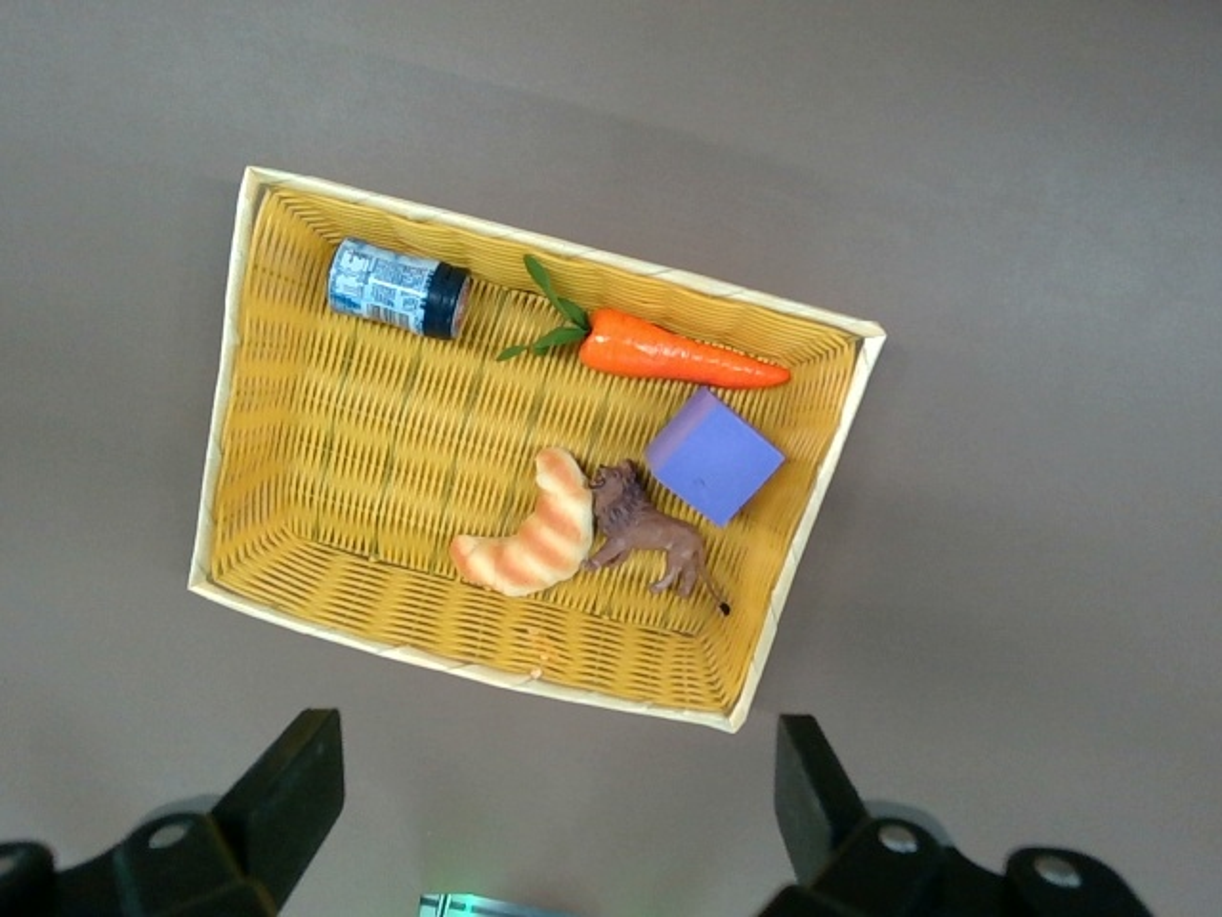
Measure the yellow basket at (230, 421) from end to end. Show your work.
True span ≈ 38.2 cm
Edge pixels: (220, 382), (808, 536)
Span in the image = sqrt((808 - 220)^2 + (536 - 382)^2) = 608 px
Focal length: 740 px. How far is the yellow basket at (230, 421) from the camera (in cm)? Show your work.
Depth = focal length * true span / span in the image = 740 * 38.2 / 608 = 46.5 cm
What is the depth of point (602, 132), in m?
0.478
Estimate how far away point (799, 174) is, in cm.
48.4
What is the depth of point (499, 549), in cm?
51.8
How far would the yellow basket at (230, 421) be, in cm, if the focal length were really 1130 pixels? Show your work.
Depth = focal length * true span / span in the image = 1130 * 38.2 / 608 = 71.0 cm
